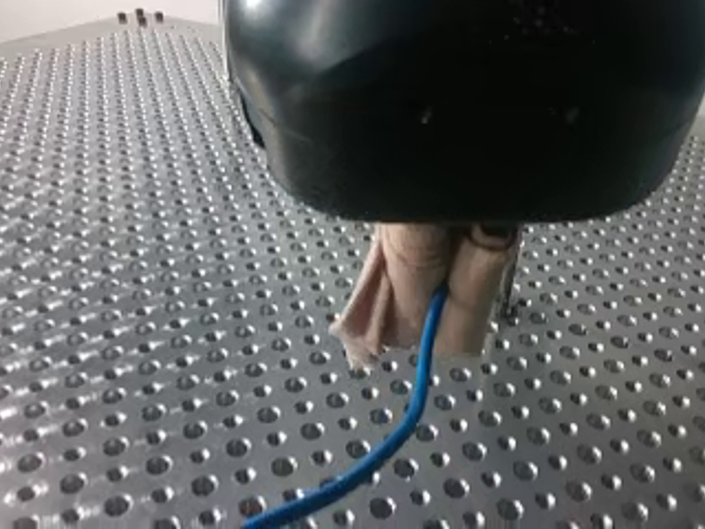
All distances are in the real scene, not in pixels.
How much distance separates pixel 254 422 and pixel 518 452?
0.104 meters

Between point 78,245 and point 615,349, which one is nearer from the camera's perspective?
point 615,349

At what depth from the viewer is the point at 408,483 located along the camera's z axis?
0.237m

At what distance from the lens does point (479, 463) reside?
0.806ft

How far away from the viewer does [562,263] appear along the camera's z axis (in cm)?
37.8

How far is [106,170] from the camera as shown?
0.462m

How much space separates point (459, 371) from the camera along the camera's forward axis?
11.56 inches

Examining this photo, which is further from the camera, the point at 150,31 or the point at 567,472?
the point at 150,31

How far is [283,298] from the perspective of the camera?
0.340 metres

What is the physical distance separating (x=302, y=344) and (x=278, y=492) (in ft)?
0.282

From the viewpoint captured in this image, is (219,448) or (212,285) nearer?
(219,448)

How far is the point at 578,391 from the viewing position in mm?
282

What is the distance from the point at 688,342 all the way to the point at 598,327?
0.042 metres

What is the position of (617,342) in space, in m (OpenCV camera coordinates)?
(0.129, 0.038, 0.317)

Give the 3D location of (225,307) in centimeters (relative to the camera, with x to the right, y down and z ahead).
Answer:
(-6.2, 2.1, 33.1)

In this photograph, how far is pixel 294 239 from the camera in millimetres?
392

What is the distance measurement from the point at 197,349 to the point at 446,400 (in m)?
0.113

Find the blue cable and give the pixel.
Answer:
(408, 415)
